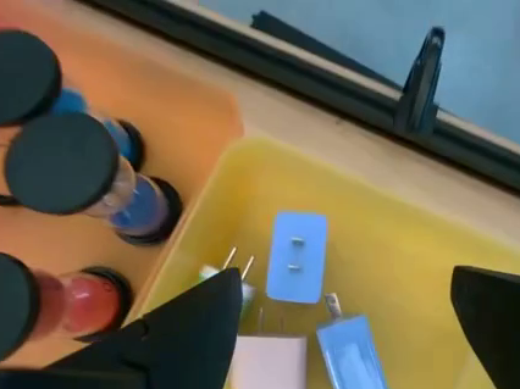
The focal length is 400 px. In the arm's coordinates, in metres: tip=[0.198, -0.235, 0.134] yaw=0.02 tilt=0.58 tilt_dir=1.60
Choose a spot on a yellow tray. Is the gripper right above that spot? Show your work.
Yellow tray: pixel (396, 248)
Where the gripper would land: (335, 298)
Error right in the image ≈ 0.042 m
Error up in the image ≈ 0.032 m
Image right, in the arm's axes = (cos(yaw), sin(yaw)) = (cos(0.02), sin(0.02)) = (1.000, 0.020)
Image up, in the arm's axes = (-sin(yaw), cos(yaw)) = (-0.020, 1.000)
Move = error right × image right + error up × image up = 0.042 × (1.000, 0.020) + 0.032 × (-0.020, 1.000) = (0.041, 0.033) m
Target = tip + move = (0.198, -0.235) + (0.041, 0.033) = (0.239, -0.202) m
Length of the move = √(0.041² + 0.033²) = 0.053 m
Lined up (within 0.02 m)? 0.053 ≥ 0.02, so no
